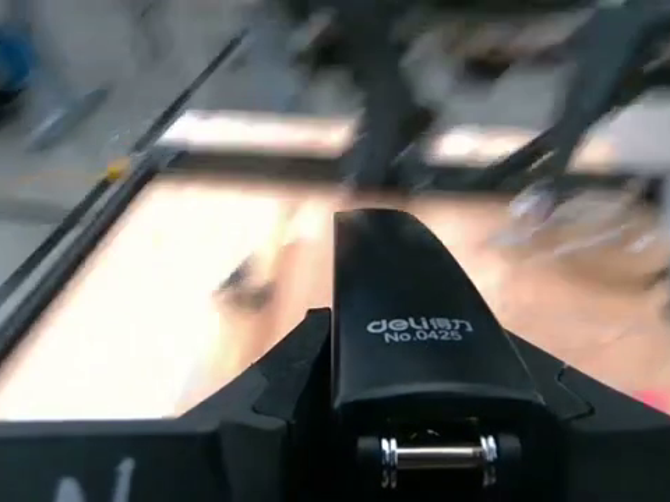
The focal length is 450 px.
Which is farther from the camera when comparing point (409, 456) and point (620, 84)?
point (620, 84)

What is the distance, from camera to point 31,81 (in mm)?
3078

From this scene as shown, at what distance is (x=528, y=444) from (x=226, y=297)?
503mm

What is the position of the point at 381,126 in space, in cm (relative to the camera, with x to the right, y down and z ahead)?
(2.0, -5.3, 19.2)

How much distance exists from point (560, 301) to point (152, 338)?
0.47 meters

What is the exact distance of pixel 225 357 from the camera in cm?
48.2

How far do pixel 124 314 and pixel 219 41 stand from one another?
3621 millimetres

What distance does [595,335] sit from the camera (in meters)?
0.48

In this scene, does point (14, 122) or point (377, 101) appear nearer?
point (377, 101)

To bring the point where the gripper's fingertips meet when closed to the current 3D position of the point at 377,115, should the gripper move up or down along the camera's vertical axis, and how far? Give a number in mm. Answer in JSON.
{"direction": "up", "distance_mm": 78}

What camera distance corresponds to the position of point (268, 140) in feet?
2.60

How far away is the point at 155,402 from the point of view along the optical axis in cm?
44.2

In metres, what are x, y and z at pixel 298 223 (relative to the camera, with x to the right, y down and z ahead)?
(-0.051, -0.038, 0.636)

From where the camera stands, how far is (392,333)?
7.8 cm

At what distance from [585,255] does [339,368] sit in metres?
0.54

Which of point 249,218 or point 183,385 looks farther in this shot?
point 249,218

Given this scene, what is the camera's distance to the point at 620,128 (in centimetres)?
41.0

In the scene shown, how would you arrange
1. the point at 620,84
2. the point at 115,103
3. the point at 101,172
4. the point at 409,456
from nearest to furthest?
the point at 409,456, the point at 620,84, the point at 101,172, the point at 115,103

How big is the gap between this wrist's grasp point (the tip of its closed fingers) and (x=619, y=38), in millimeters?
149

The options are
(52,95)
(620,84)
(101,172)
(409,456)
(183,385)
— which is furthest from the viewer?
(52,95)

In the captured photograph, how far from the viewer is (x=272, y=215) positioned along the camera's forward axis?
2.139ft

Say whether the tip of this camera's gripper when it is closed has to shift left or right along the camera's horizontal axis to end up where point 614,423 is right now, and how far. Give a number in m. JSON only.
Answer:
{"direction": "right", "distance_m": 0.020}

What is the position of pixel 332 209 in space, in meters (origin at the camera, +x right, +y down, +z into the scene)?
(-0.002, -0.059, 0.654)

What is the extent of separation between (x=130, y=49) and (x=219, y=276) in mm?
3761

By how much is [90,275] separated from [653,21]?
0.61m

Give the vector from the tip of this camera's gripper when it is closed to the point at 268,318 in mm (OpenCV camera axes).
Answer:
(-90, 57, 408)

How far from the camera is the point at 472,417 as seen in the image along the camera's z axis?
0.07m
